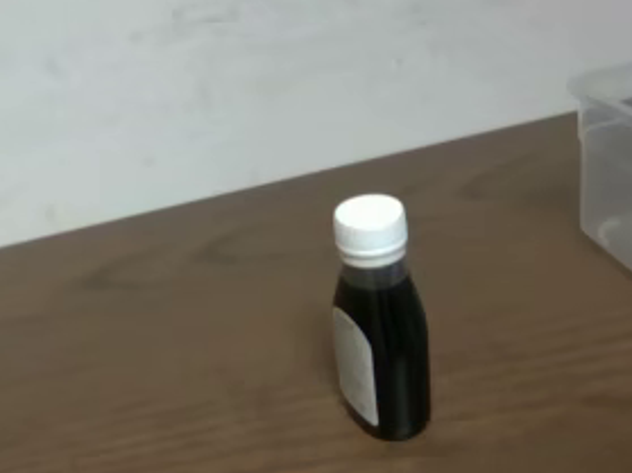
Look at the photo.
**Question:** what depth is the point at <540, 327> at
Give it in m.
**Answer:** Maybe 0.411 metres.

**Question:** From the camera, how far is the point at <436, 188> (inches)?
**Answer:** It's roughly 23.0 inches from the lens.

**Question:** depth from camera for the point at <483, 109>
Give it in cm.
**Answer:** Close to 65.8 centimetres.

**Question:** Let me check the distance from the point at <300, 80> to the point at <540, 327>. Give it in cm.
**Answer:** Roughly 29.1 centimetres in a straight line.

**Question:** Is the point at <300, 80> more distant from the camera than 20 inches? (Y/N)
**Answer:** Y

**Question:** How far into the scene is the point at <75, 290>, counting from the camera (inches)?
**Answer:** I'd say 20.1 inches.

